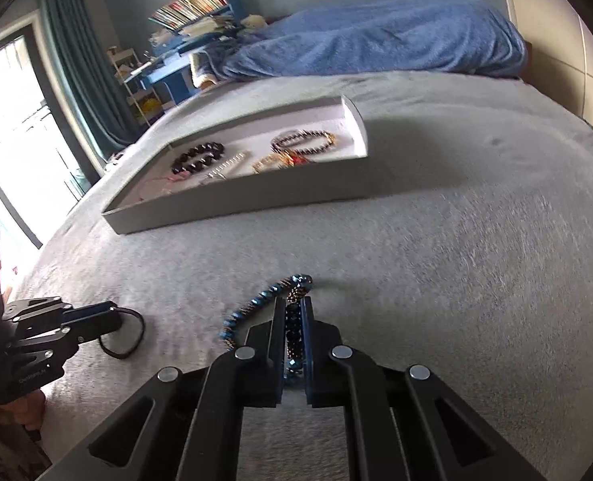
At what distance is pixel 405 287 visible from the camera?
0.411 ft

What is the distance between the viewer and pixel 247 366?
70 millimetres

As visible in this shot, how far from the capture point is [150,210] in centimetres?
21.0

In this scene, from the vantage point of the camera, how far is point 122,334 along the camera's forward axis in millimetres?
143

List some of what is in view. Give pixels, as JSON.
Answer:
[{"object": "blue beaded bracelet", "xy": [253, 307]}]

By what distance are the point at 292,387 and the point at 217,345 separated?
0.051 metres

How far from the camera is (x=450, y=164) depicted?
0.195m

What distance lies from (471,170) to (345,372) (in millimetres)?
216

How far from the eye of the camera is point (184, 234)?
0.688 feet

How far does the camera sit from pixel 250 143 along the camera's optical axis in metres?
0.322

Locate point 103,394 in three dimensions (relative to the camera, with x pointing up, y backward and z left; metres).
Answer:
(-0.107, -0.106, 0.134)

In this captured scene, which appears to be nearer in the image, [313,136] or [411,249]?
[411,249]

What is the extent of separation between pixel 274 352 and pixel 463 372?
8.9 cm

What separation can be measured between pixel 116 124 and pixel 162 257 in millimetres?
2091

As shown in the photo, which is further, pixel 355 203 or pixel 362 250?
pixel 355 203

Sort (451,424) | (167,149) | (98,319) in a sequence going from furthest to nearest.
(167,149), (98,319), (451,424)

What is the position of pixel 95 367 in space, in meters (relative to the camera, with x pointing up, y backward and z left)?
(-0.097, -0.123, 0.154)

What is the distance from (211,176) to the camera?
0.905 ft
